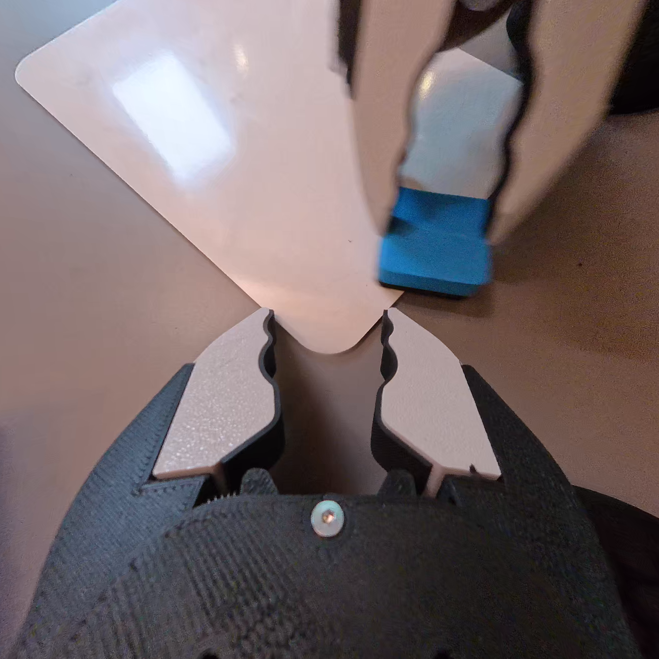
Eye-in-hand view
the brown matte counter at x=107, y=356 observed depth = 0.14 m
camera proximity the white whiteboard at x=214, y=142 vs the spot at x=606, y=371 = the spot at x=606, y=371
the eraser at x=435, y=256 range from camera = 0.13 m
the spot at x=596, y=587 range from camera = 0.05 m
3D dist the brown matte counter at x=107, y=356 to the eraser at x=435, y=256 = 0.17 m
